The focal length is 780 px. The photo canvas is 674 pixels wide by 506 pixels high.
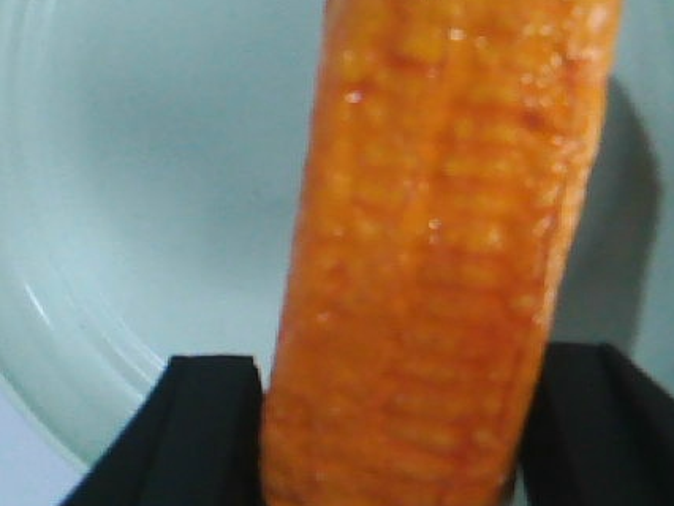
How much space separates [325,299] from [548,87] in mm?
33

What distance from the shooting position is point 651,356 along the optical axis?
0.16 meters

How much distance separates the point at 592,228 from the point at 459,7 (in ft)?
0.34

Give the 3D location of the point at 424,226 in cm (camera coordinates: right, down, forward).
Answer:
(0.9, -0.3, 8.2)

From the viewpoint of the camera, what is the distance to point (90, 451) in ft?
0.63

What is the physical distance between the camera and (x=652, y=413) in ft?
0.30

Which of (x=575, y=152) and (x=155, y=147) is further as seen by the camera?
(x=155, y=147)

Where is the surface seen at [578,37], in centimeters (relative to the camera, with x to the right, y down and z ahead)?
(2.5, -2.3, 7.9)

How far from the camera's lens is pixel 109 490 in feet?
0.27

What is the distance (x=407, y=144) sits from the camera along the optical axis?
0.08 metres

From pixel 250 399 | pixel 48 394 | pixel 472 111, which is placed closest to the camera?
pixel 472 111

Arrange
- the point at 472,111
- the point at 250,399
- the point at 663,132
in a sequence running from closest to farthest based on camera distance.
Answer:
1. the point at 472,111
2. the point at 250,399
3. the point at 663,132

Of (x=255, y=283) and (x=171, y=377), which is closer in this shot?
(x=171, y=377)

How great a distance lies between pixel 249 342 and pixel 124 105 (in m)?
0.07

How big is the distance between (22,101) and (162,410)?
0.14 meters

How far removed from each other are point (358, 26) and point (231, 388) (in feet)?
0.15

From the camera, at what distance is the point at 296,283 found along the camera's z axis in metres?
0.09

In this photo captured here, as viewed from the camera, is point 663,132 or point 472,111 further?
point 663,132

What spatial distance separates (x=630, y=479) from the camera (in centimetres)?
8.6

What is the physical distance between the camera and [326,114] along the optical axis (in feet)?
0.28

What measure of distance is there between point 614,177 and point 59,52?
14.1 cm

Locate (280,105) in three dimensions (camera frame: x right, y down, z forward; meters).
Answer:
(-0.014, -0.036, 0.190)

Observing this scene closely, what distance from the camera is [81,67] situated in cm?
20.2
